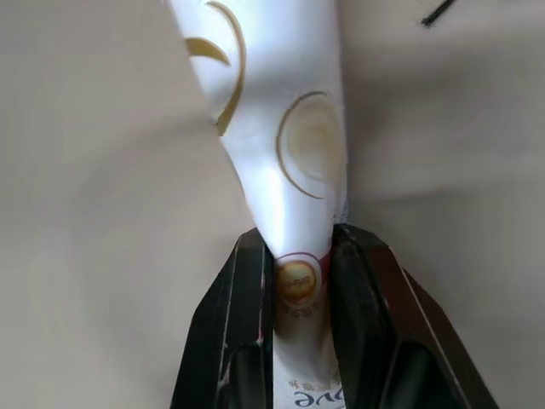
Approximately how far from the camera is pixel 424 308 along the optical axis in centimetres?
6.2

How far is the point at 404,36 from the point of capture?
0.105 meters

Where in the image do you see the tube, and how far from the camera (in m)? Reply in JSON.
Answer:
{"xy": [272, 128], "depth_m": 0.063}

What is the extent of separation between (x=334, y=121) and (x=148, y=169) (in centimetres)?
7.1

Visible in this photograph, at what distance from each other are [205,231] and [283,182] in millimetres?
54

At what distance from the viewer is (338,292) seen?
7.1 cm

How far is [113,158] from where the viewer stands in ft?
0.376

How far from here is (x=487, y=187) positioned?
10.9cm

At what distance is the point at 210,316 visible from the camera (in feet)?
0.207

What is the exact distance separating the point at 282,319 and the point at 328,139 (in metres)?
0.042

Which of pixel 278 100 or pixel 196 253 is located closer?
pixel 278 100

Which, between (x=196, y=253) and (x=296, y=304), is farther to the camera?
(x=196, y=253)

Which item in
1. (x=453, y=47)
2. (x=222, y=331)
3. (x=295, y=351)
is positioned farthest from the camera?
(x=453, y=47)

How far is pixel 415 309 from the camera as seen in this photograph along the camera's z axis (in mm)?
61

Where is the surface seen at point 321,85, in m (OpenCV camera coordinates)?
(0.010, -0.023, 0.064)

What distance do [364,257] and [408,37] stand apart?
0.253 feet

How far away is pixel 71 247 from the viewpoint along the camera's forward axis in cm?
11.7

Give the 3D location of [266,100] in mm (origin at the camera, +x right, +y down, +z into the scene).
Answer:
(0, -19, 62)
